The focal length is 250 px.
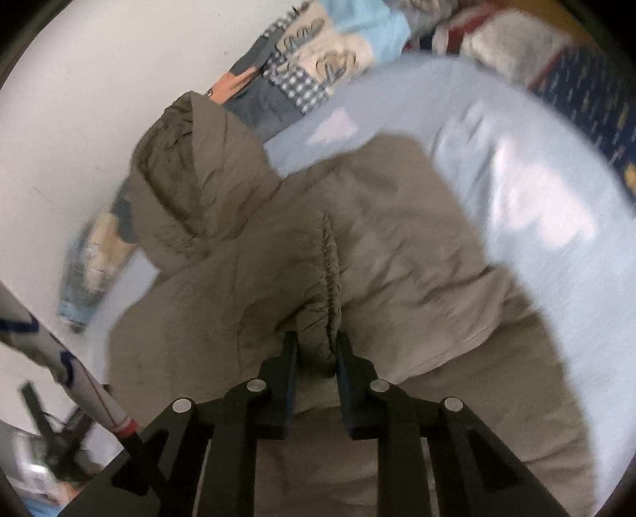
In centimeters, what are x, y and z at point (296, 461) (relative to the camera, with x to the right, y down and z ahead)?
(-1.2, 13.0, 13.2)

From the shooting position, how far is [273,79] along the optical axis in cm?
35.3

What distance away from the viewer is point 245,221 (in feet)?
0.91

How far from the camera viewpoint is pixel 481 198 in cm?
17.7

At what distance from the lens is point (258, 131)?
15.23 inches

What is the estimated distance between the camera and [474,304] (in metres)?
0.12

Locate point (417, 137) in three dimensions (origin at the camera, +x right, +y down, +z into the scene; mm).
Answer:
(128, -168, 248)

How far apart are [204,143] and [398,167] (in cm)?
24.7

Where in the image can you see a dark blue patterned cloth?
(588,95)

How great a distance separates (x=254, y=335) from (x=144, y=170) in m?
0.36

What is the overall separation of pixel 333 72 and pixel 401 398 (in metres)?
0.49

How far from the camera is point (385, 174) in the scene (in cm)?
17.2

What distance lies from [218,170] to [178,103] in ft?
0.68

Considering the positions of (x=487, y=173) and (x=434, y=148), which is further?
(x=434, y=148)

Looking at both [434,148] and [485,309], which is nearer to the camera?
[485,309]

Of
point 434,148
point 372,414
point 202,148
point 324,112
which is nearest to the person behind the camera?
point 372,414

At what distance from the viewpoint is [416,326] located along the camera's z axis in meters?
0.13

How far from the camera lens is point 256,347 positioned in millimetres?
160

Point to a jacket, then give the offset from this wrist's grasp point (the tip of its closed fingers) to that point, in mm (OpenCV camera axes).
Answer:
[324,318], offset (4, -14, -8)
